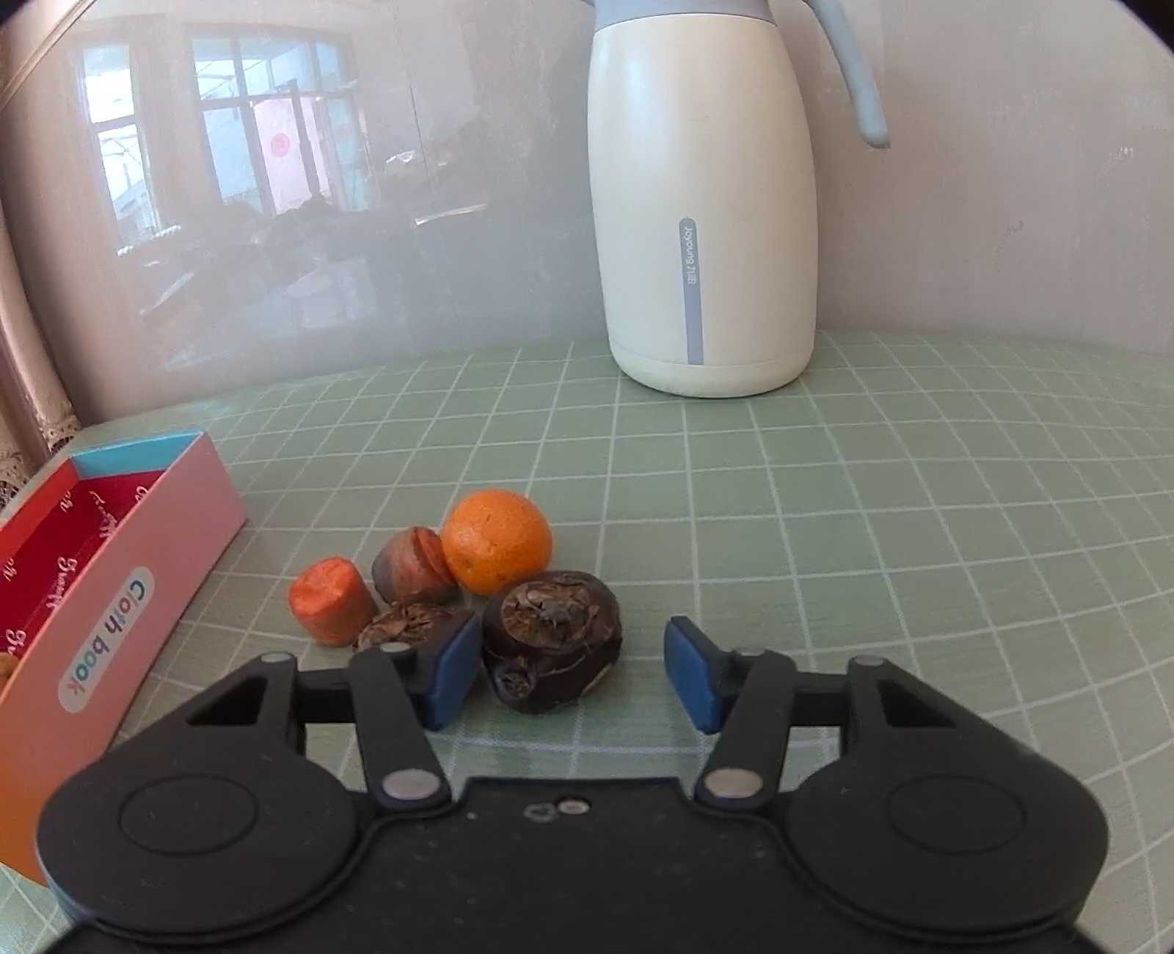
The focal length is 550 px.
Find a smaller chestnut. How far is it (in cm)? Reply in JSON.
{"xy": [409, 571], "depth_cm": 18.4}
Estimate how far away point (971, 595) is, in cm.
16.5
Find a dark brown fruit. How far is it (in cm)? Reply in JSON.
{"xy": [552, 634], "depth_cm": 15.4}
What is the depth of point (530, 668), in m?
0.15
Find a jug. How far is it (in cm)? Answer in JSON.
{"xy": [698, 140], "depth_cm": 21.5}
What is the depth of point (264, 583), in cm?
22.7
